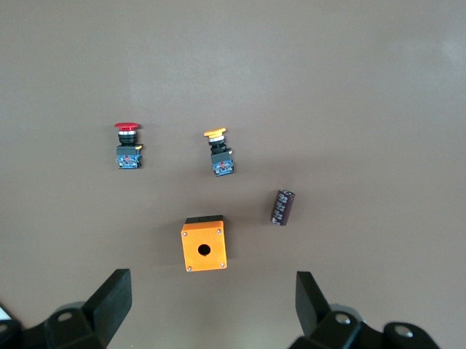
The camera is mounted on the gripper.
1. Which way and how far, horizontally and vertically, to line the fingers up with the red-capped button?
16.8 centimetres to the left and 10.5 centimetres up
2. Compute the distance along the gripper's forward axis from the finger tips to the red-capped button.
Approx. 32.0 centimetres
